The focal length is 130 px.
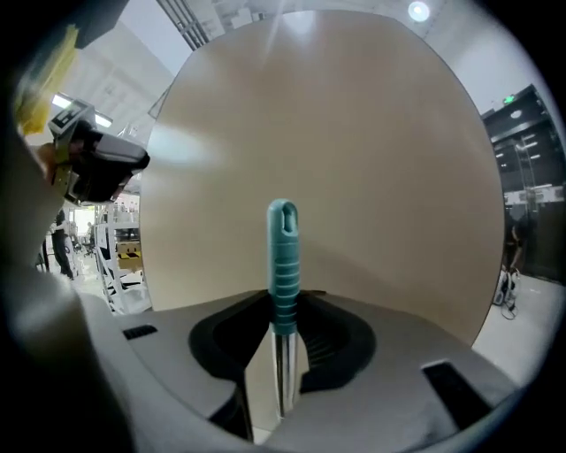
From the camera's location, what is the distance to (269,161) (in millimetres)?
177

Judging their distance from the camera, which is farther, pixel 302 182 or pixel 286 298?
pixel 302 182

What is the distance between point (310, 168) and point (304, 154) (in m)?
0.023

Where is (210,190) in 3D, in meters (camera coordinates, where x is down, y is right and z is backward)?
(-0.054, -0.117, -0.193)

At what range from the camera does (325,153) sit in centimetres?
16.3

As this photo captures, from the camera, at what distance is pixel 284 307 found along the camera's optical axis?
0.089 meters

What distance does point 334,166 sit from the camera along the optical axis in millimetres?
161

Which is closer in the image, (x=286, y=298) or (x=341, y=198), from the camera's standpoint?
(x=286, y=298)

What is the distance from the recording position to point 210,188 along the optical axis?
0.193 meters

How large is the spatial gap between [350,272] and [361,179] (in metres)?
0.122

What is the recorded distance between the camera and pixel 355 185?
157mm

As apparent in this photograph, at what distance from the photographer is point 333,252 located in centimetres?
16.1

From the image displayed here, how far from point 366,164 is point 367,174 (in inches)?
0.60

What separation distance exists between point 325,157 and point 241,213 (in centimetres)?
13.9

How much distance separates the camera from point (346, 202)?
0.159 meters

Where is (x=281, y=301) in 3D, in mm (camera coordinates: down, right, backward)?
(56, -1, -90)

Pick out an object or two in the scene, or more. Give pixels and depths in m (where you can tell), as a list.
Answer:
- metal shaft (282, 372)
- tan wall (354, 142)
- teal ribbed grip (283, 266): 0.090 m
